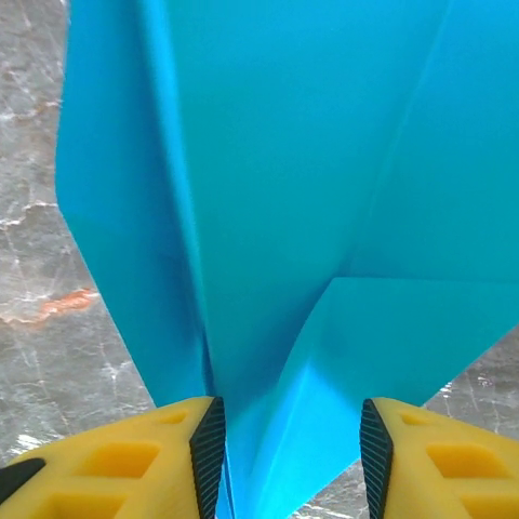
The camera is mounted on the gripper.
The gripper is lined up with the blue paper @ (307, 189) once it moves 0.3 cm to the right and 4.3 cm up.
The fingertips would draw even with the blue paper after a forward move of 2.9 cm.
